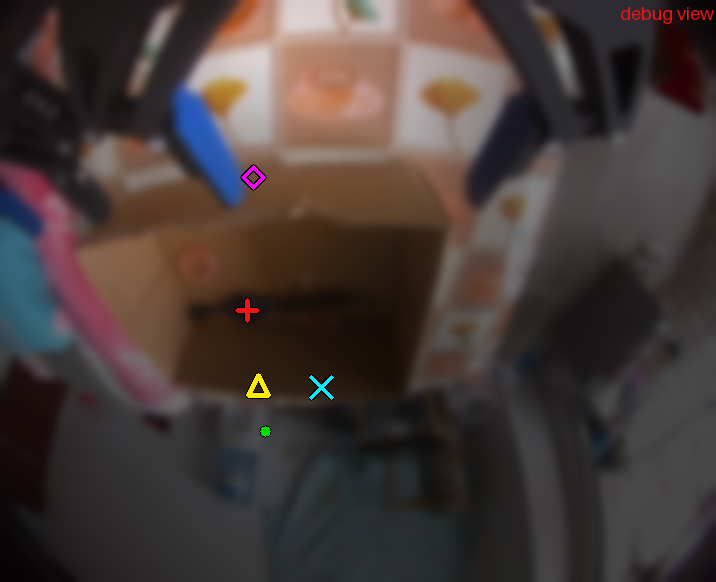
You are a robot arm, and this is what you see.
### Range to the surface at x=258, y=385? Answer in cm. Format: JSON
{"result_cm": 28.9}

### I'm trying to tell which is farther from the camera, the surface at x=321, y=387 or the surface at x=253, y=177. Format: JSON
{"result": "surface at x=321, y=387"}

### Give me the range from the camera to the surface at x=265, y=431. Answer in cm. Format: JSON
{"result_cm": 153.9}

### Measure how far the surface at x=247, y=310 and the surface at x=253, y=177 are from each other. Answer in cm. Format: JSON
{"result_cm": 17.9}

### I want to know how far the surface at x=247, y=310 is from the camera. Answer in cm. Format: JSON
{"result_cm": 31.9}

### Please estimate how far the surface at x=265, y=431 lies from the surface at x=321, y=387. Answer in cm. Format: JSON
{"result_cm": 163.0}

